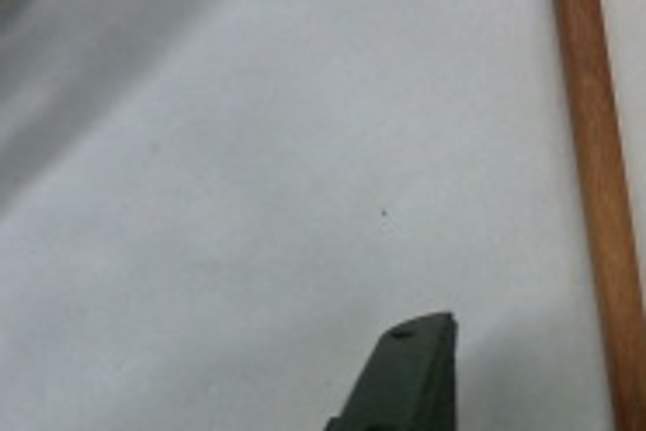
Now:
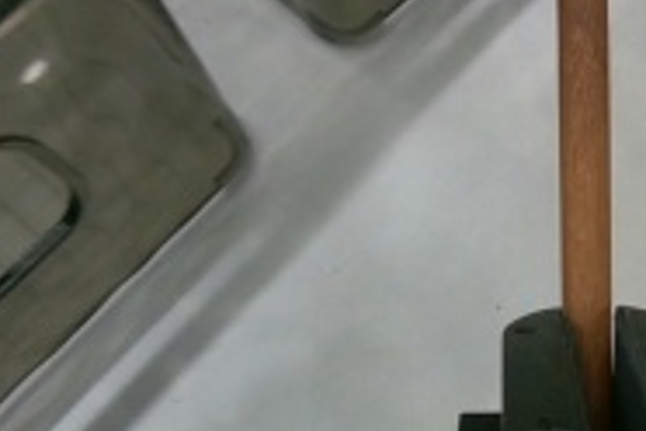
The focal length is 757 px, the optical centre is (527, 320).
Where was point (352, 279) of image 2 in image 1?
[178, 161]
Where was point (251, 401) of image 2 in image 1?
[27, 327]
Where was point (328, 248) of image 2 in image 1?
[144, 114]
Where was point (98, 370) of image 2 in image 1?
out of view
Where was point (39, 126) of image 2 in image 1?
out of view
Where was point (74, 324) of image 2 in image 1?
out of view
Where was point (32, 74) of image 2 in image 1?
out of view
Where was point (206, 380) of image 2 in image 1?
out of view
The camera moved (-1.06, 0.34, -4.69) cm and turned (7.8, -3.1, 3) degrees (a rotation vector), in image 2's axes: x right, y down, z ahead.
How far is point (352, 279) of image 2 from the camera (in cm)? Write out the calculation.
In image 1: (178, 161)
Lens distortion: small
Corrected for the turn = (178, 161) rotated by (-7.8, 3.1, -3) degrees = (227, 285)
Disparity in x = 227 − 352 = -125 px
Pixels from centre = 227 − 527 = -300 px
Depth = (focal length × move right − pixels from centre × move ahead) / disparity = (757 × (-1.06) − (-300) × (-4.69)) / (-125) = (-802.42 − 1407) / (-125) = -2209.42 / (-125) = 17.7 cm
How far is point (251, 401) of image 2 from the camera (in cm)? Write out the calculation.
In image 1: (27, 327)
Lens distortion: small
Corrected for the turn = (27, 327) rotated by (-7.8, 3.1, -3) degrees = (82, 454)
Disparity in x = 82 − 251 = -169 px
Pixels from centre = 82 − 527 = -445 px
Depth = (focal length × move right − pixels from centre × move ahead) / disparity = (757 × (-1.06) − (-445) × (-4.69)) / (-169) = (-802.42 − 2087.05) / (-169) = -2889.47 / (-169) = 17.1 cm
